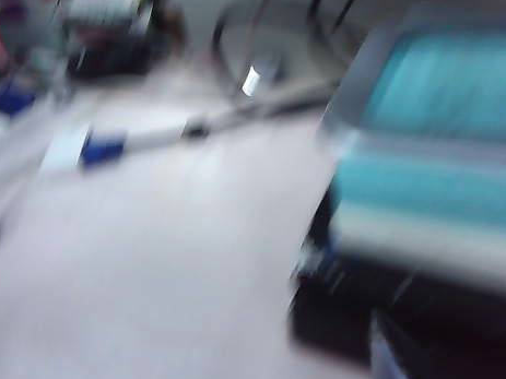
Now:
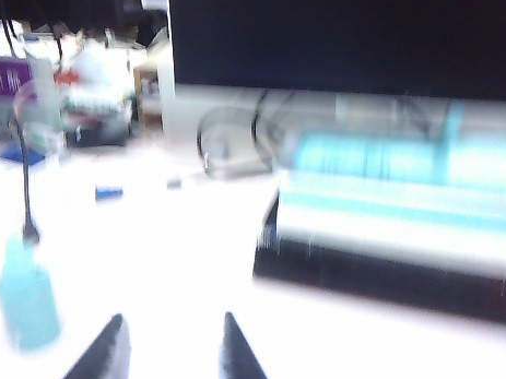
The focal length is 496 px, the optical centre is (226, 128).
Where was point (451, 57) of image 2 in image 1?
out of view
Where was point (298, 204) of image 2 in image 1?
[379, 205]
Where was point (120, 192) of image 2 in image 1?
[119, 151]
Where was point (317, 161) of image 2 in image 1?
[422, 98]
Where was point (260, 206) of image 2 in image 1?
[326, 170]
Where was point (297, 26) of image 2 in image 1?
out of view
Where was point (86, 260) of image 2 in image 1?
[38, 279]
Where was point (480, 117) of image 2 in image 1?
out of view
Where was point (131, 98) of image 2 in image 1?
out of view
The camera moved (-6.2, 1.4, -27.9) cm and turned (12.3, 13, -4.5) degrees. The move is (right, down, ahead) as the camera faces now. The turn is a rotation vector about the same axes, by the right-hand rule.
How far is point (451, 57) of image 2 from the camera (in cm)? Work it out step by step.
Same point in image 1: out of view, so can't triangulate
Estimated depth: about 48.2 cm
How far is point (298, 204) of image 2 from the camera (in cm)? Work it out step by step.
Same point in image 1: (379, 205)
Lens distortion: small
With the camera's turn undone = (379, 205) rotated by (-12.3, -13, 4.5) degrees = (256, 322)
Parallax in y = 322 - 204 = 118 px
Pixels from centre = 322 - 128 = 194 px
Depth = (focal length * move down - pixels from centre * move ahead) / parallax = (496 * 1.4 - 194 * (-27.9)) / 118 = (694.4 - (-5412.6)) / 118 = 6107 / 118 = 51.8 cm
